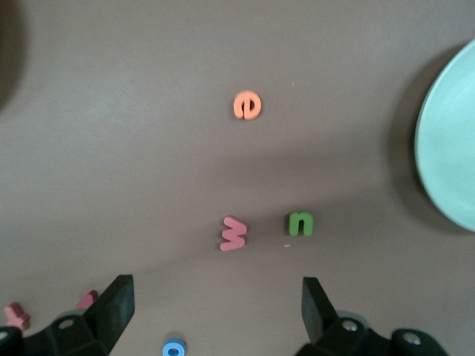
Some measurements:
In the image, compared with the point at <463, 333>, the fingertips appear higher.
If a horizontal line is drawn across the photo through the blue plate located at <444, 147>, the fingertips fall below it.
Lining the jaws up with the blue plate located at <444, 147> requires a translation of 21.5 cm to the right and 7.6 cm up.
